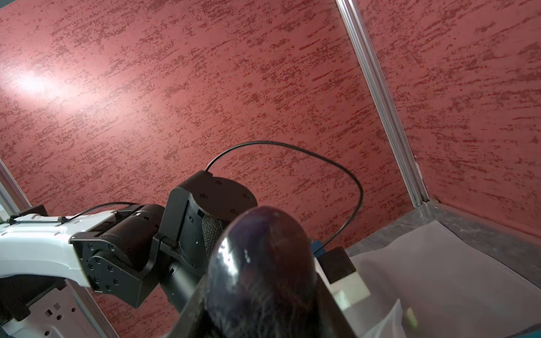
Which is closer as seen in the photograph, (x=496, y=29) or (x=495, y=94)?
(x=496, y=29)

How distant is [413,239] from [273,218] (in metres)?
0.588

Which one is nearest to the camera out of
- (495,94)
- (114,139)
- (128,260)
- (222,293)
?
(222,293)

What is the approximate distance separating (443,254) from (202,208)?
1.766 ft

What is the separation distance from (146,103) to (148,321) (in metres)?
0.610

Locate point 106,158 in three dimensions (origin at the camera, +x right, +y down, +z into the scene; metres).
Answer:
(-0.452, -0.028, 0.582)

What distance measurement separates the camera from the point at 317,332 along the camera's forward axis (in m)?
0.078

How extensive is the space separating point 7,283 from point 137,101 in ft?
1.422

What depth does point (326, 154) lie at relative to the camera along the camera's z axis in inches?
25.93

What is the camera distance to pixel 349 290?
197 millimetres

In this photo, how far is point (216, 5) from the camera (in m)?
0.558

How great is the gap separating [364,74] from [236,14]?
39.1cm

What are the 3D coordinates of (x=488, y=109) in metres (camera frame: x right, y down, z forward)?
(0.397, -0.102, 0.410)

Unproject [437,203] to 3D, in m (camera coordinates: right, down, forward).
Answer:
(0.468, 0.089, 0.635)

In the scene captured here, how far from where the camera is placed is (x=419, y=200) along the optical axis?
69.2 centimetres

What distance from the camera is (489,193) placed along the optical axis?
1.622ft

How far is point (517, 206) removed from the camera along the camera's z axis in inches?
17.82

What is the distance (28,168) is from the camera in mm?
562

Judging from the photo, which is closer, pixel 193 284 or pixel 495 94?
pixel 193 284

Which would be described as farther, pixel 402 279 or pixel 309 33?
pixel 309 33

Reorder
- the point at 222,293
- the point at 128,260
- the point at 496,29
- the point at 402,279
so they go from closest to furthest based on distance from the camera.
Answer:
the point at 222,293
the point at 128,260
the point at 496,29
the point at 402,279

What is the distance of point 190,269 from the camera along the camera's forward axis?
0.583 feet

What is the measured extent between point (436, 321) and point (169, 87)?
730 millimetres
